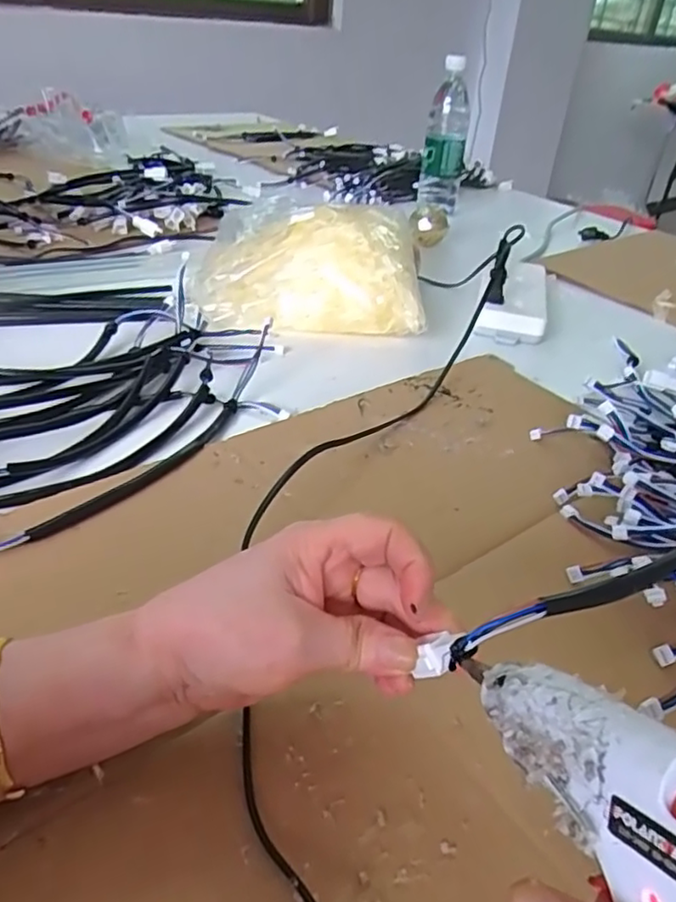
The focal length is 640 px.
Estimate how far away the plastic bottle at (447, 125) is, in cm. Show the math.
Edge pixels: (457, 54), (437, 206)
Real size ~ 24.2 cm
Size in the image = sqrt((457 - 437)**2 + (206 - 54)**2) = 153 px
Depth = focal length * real size / size in the image = 640 * 24.2 / 153 = 101.2 cm
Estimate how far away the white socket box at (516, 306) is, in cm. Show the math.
Edge pixels: (516, 263), (516, 343)
Real size ~ 9.1 cm
Size in the image = 343 - 263 = 80 px
Depth = focal length * real size / size in the image = 640 * 9.1 / 80 = 72.8 cm
